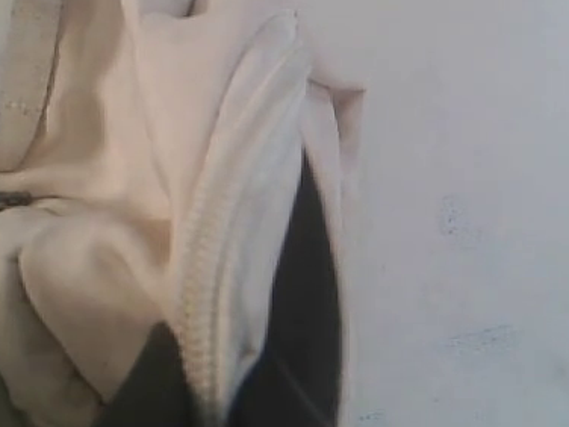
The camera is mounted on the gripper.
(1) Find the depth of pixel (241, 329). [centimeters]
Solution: Approx. 10.4 centimeters.
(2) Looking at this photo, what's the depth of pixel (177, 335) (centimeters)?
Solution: Approx. 10.6 centimeters.
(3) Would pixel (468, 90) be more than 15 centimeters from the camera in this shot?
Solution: Yes.
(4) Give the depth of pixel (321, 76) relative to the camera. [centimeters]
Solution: Approx. 32.6 centimeters.
